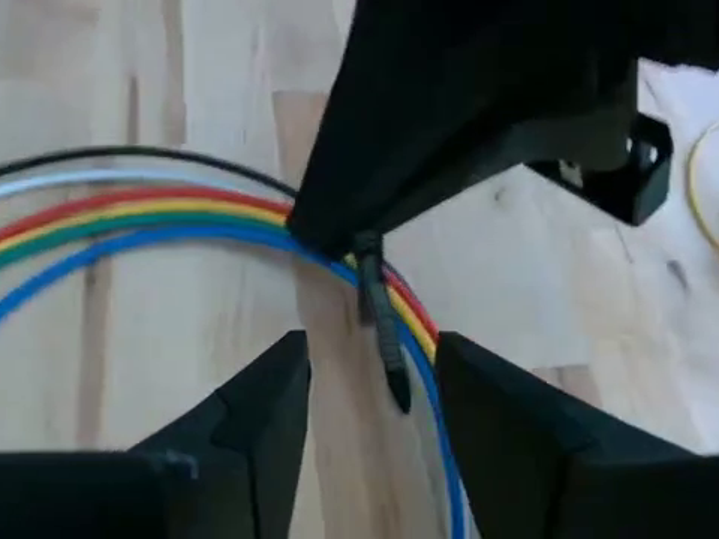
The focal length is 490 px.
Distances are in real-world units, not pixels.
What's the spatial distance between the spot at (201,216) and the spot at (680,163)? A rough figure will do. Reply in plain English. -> They're about 28 centimeters apart.
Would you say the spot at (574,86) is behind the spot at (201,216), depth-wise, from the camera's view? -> Nope
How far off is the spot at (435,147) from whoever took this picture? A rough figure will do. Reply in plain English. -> It's 11 centimeters away.
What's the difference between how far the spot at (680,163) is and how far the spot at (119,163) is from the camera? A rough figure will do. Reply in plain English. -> Approximately 8 centimeters.
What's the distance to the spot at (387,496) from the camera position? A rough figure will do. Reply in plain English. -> The spot at (387,496) sits about 19 centimeters away.
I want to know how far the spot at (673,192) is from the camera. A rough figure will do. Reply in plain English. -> The spot at (673,192) sits about 29 centimeters away.
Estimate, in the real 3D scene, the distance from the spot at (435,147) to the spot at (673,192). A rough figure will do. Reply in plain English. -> I'd say 24 centimeters.
